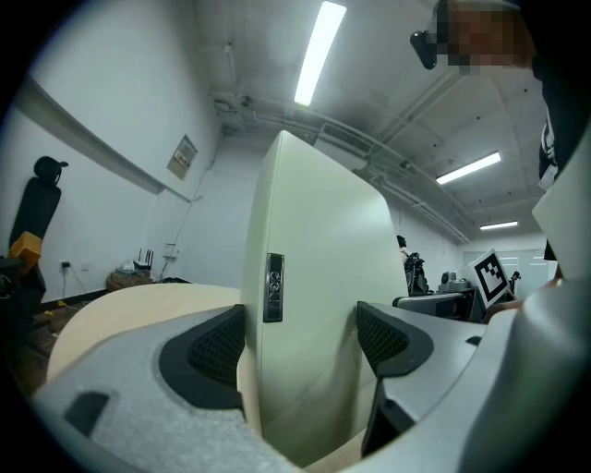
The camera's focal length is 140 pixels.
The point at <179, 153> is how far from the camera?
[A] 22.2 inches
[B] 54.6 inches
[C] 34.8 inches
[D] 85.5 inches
B
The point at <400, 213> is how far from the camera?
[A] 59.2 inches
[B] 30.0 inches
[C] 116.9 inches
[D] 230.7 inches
C
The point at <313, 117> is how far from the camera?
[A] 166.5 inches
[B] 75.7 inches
B
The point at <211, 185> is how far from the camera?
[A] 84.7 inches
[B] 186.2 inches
A
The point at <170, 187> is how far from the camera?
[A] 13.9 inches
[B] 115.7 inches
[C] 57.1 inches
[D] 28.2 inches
C
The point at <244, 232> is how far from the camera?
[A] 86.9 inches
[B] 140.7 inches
A
